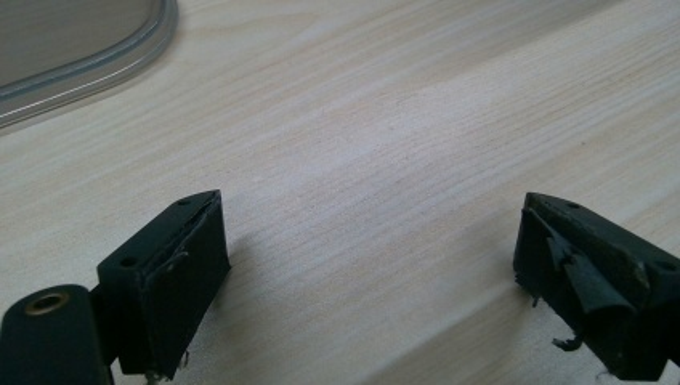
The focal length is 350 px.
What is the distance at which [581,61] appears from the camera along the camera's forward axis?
139 mm

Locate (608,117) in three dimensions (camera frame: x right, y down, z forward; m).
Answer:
(0.098, -0.027, 0.126)

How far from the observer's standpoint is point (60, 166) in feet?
0.388

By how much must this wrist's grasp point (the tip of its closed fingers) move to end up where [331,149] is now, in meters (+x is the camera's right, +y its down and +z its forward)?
(-0.013, -0.022, 0.007)

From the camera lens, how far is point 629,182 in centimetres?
11.4

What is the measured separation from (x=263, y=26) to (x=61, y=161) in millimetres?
93

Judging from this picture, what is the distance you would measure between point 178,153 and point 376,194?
0.069 metres

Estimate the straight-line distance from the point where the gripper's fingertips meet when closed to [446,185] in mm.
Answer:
27

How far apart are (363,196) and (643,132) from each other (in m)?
0.104

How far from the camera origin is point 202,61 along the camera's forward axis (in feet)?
0.461

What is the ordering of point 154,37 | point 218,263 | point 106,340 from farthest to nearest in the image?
1. point 154,37
2. point 218,263
3. point 106,340

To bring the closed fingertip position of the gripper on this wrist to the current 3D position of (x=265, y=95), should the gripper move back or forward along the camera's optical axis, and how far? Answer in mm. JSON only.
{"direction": "forward", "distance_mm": 18}

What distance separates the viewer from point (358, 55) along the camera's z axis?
141 millimetres

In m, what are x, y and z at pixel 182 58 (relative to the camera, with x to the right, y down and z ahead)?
(-0.065, -0.055, 0.141)

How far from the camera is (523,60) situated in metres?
0.140

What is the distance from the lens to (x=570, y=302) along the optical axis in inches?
2.65

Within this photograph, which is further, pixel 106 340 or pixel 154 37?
pixel 154 37

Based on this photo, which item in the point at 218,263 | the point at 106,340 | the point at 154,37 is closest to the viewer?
the point at 106,340

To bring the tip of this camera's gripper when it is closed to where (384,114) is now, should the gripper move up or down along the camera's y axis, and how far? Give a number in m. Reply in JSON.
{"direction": "up", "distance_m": 0.036}

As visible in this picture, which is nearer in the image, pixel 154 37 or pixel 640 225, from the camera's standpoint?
pixel 640 225

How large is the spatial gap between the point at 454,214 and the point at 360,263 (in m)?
0.034

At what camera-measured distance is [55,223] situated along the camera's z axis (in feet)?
0.356

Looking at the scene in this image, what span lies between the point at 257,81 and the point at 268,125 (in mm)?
23

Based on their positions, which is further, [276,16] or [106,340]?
[276,16]

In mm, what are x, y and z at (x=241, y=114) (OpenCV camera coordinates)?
(-36, -29, 128)

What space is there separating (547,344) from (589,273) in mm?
40

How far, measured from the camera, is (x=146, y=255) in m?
0.063
